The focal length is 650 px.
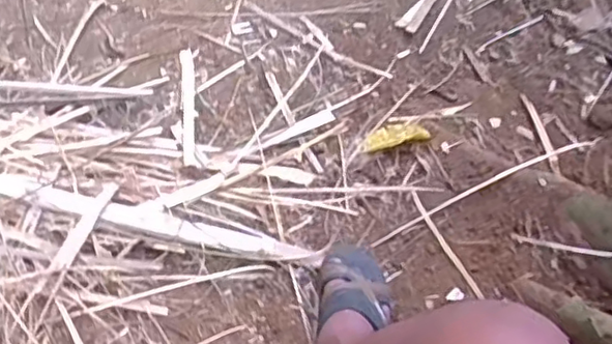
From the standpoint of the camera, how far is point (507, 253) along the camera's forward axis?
1.113 meters

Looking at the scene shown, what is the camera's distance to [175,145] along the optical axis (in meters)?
1.103

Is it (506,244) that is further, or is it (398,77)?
(398,77)

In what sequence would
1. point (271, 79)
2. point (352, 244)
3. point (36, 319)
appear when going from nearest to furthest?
point (36, 319) → point (352, 244) → point (271, 79)

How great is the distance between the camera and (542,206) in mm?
1172

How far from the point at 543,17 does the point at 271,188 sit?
80.9 centimetres

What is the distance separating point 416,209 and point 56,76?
687mm

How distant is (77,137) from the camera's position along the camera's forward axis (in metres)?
1.067

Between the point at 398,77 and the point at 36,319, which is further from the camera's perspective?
the point at 398,77

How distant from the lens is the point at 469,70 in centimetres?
143.3

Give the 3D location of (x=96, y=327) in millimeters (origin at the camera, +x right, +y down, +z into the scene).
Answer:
(-301, 224, 882)

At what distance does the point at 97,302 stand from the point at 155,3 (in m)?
0.684

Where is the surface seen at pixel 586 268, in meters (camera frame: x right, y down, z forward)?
(0.441, 0.160, 1.129)

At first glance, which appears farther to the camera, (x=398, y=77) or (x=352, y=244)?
(x=398, y=77)

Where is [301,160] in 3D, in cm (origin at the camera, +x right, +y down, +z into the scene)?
(-1.4, -2.0, 118.5)

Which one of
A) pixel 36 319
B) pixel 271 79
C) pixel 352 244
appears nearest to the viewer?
pixel 36 319

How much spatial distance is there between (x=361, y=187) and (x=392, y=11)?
497 mm

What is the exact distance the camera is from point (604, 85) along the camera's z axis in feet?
4.838

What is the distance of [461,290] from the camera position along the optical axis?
3.444ft

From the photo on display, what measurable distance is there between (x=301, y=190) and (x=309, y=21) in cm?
44.3

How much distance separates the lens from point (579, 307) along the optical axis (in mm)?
1025

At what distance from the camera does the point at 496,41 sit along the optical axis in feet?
4.948

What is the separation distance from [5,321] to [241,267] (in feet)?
1.187
